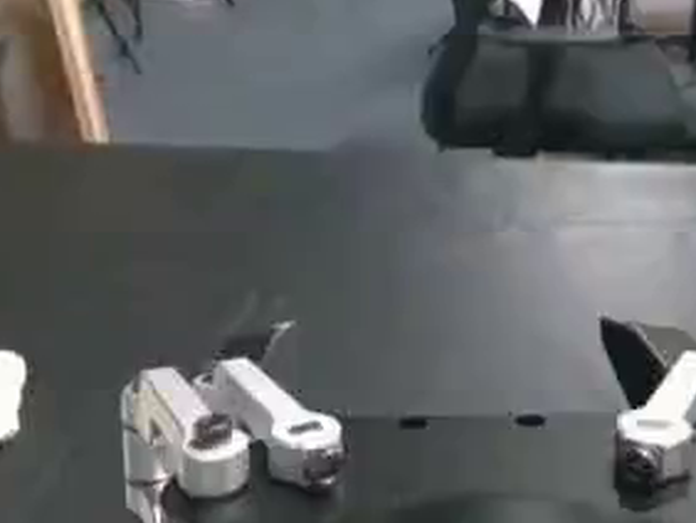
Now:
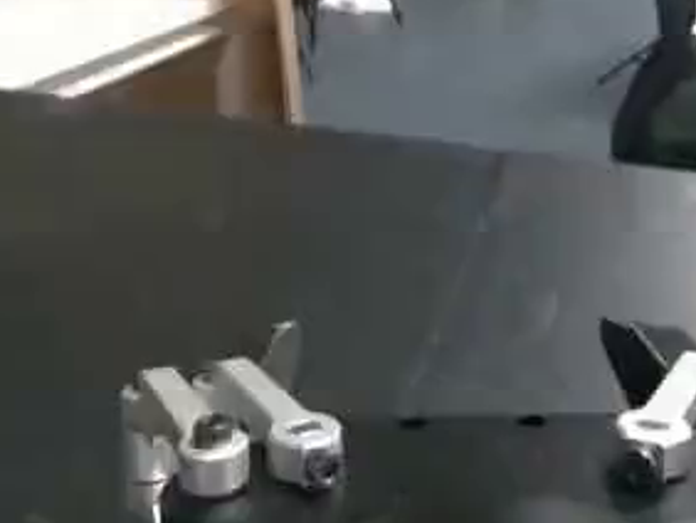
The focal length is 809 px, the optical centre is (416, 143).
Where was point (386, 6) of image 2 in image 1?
out of view
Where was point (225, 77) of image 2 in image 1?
[9, 82]
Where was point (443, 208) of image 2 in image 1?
[155, 216]
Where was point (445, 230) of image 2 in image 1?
[151, 239]
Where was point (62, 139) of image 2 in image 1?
out of view
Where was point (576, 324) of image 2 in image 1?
[253, 321]
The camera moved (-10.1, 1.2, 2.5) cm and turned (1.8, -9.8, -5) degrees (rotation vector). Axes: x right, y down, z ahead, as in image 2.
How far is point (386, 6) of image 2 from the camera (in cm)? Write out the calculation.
In image 1: out of view, so can't triangulate
Depth ≈ 492.4 cm
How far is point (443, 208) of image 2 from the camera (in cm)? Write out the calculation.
In image 1: (155, 216)
Lens distortion: small
Without the rotation = (155, 216) rotated by (-1.8, 9.8, 5) degrees = (294, 222)
Shift in x = 294 − 443 = -149 px
Pixels from centre = 294 − 416 = -122 px
Depth = (focal length × move right − pixels from centre × move ahead) / shift = (809 × (-10.1) − (-122) × 2.5) / (-149) = (-8170.9 − (-305)) / (-149) = -7865.9 / (-149) = 52.8 cm
